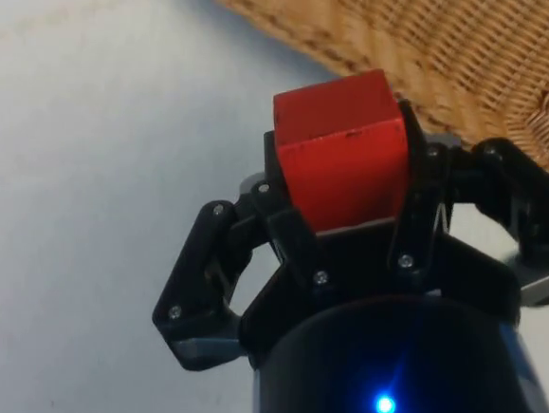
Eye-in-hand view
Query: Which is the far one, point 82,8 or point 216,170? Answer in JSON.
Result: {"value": "point 216,170"}
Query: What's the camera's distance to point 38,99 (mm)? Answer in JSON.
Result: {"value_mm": 376}
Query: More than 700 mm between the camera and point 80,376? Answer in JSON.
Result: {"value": false}
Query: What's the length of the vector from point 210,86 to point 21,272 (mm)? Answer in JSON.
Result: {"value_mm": 197}
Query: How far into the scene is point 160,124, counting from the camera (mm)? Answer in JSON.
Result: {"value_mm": 393}
